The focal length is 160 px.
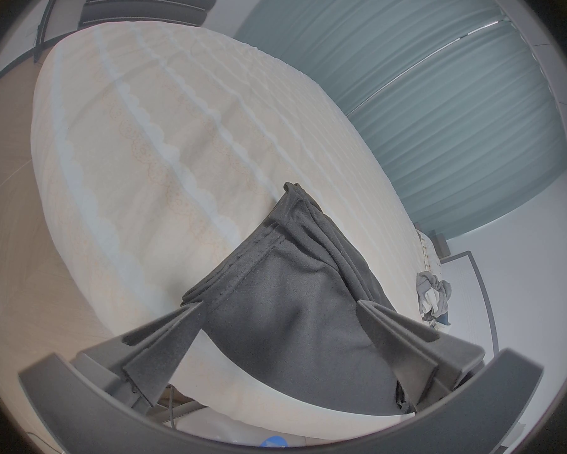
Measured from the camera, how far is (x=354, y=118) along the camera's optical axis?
49.99 inches

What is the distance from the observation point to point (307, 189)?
9.41 inches

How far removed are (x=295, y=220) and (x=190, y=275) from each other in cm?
11.3

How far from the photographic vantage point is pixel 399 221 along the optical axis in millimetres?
729

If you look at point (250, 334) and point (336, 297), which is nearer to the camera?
point (250, 334)

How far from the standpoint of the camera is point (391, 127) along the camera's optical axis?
1170 millimetres

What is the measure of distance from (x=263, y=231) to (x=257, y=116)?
20.0 centimetres

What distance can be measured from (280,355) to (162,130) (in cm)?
22.2

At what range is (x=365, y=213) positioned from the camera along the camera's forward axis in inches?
14.75

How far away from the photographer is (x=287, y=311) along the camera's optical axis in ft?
0.43

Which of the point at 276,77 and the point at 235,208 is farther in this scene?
the point at 276,77

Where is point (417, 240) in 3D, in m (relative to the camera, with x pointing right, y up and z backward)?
(1.073, -0.107, -1.085)

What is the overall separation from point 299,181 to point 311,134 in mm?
190

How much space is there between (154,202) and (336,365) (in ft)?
0.76

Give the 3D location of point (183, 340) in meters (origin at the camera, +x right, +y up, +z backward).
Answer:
(-0.048, -0.055, -0.062)

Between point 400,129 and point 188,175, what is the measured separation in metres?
1.74

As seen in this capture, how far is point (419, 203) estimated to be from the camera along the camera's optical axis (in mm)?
1406

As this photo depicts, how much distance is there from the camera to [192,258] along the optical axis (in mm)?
107

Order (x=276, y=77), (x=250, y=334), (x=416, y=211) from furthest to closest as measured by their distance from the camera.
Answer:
(x=416, y=211)
(x=276, y=77)
(x=250, y=334)

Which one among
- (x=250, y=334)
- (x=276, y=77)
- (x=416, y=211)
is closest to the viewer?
(x=250, y=334)

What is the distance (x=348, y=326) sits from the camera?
0.563ft

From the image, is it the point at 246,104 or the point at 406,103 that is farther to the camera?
the point at 406,103

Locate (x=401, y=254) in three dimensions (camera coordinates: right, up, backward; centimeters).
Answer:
(42.4, -10.0, -50.9)
